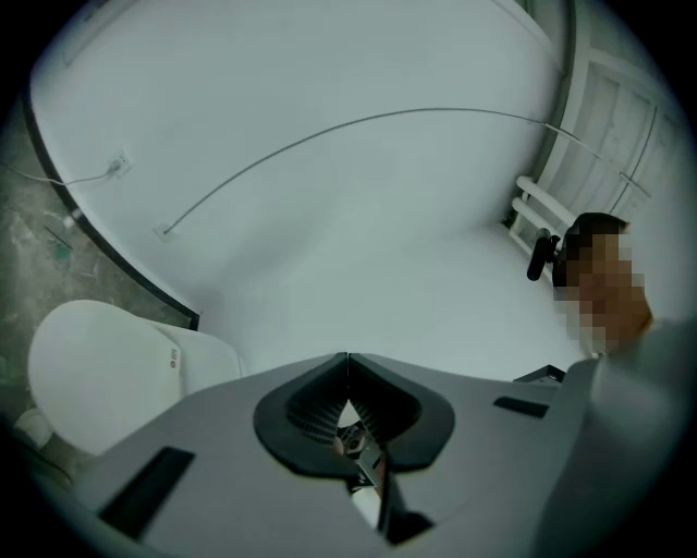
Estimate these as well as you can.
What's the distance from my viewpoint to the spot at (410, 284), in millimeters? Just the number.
880

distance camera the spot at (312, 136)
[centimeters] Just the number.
42.8

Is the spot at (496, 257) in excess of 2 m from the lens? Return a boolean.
False

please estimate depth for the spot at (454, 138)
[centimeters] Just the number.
52.8

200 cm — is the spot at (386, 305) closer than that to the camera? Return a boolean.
True

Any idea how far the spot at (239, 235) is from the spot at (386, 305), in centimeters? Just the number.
75.6

